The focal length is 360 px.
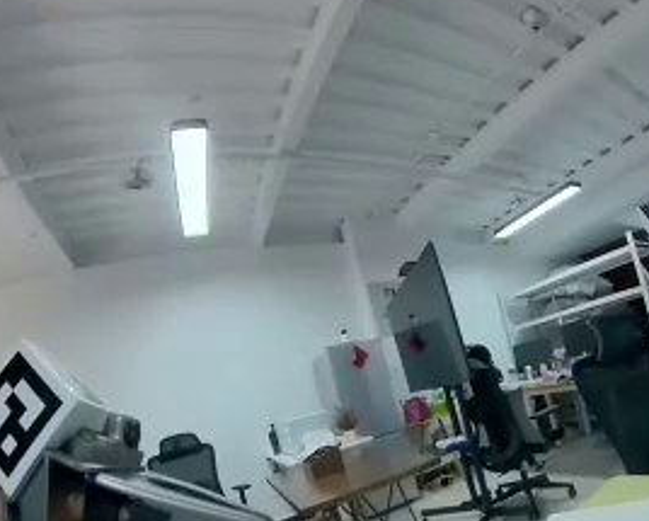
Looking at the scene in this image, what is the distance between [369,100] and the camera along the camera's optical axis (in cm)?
254.2

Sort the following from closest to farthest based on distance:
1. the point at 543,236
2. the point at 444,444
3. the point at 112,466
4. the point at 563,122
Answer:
the point at 112,466 < the point at 444,444 < the point at 563,122 < the point at 543,236

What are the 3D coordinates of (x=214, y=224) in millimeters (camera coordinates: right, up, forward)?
(-1015, 352, 3633)

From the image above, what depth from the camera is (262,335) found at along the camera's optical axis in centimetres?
344.4

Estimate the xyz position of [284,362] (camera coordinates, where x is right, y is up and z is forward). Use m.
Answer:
(-0.393, -0.908, 3.377)

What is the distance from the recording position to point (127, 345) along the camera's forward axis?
3159 mm

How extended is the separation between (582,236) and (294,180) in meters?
3.75

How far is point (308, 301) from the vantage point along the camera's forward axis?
3.69 m

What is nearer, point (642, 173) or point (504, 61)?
point (504, 61)

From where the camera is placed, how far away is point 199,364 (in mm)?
3220

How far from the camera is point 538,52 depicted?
2.13 meters

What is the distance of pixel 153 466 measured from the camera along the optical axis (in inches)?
93.51

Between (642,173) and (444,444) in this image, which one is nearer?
(444,444)

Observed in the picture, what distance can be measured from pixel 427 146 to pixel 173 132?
196.6 cm

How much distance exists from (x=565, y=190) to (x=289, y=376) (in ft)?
10.09

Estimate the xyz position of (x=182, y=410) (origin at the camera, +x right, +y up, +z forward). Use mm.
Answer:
(-1267, -1186, 3022)

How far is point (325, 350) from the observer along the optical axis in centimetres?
295.0

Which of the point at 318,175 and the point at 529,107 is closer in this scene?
the point at 529,107

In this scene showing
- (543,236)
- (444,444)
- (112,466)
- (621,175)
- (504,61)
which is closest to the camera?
(112,466)

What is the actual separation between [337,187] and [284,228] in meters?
0.81

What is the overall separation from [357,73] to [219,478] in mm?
3164

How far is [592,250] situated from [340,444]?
5065 millimetres

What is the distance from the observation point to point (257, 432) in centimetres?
305.6
